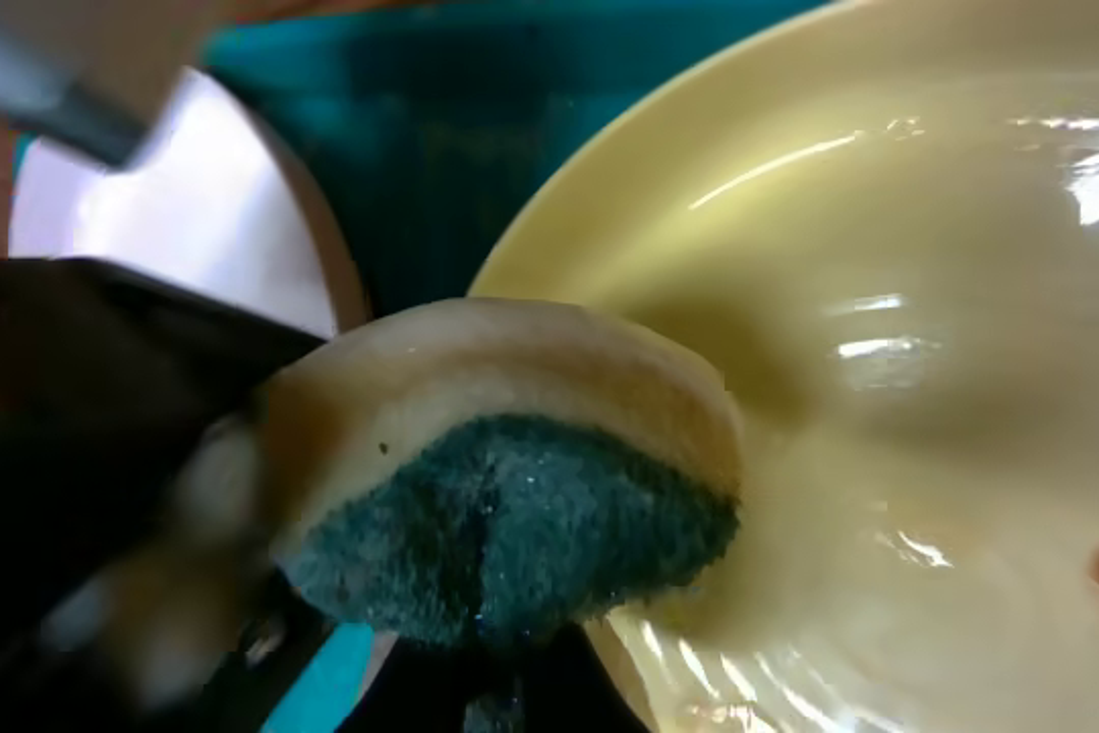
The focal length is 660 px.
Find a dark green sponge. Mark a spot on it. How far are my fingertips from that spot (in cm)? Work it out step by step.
Where the fingertips would meet: at (489, 606), depth ≈ 9.5 cm
Dark green sponge: at (534, 526), depth ≈ 7.7 cm
Ahead = object depth - fingertip depth = 7.7 - 9.5 = -1.8 cm
Right of the fingertips ≈ 0.5 cm
Down from the fingertips ≈ -1.6 cm
Straight-line distance = √(ahead² + right² + down²) = √((-1.8)² + 0.5² + (-1.6)²) = 2.5 cm
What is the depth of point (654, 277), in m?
0.13
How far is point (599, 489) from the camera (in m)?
0.08
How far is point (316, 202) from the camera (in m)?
0.17
